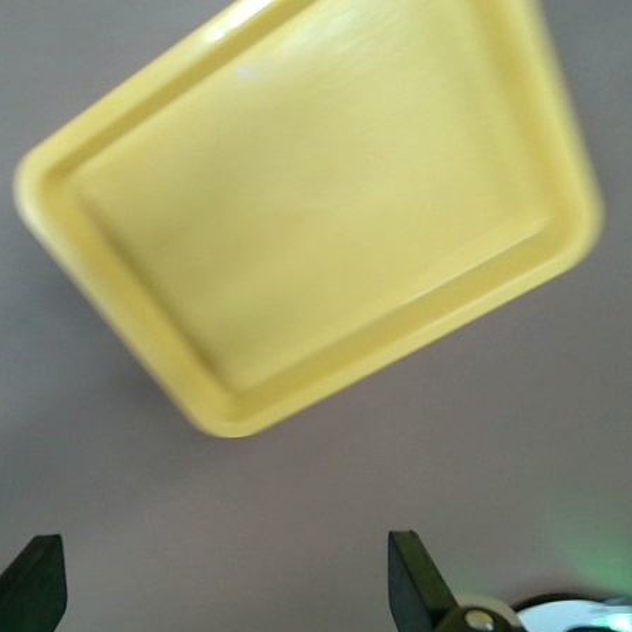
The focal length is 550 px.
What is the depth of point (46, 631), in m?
0.137
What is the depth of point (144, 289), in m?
0.421
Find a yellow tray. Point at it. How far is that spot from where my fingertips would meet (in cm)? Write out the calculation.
Where the fingertips would meet: at (227, 543), depth ≈ 16.4 cm
Yellow tray: at (331, 178), depth ≈ 38.4 cm
Ahead = object depth − fingertip depth = 38.4 − 16.4 = 22.0 cm
Right of the fingertips ≈ 5.8 cm
Down from the fingertips ≈ -17.5 cm
Straight-line distance = √(ahead² + right² + down²) = √(22.0² + 5.8² + (-17.5)²) = 28.7 cm
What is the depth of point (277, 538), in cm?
54.7
